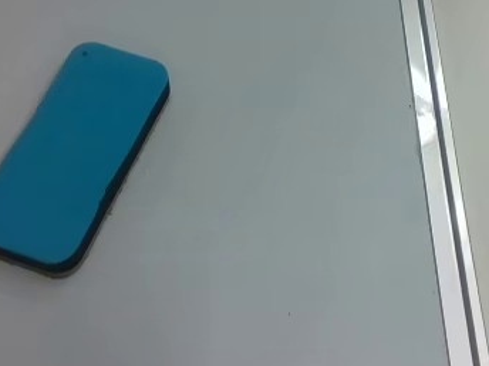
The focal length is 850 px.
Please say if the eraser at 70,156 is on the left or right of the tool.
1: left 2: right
1
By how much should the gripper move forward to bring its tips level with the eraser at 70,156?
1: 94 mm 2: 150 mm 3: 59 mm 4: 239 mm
4
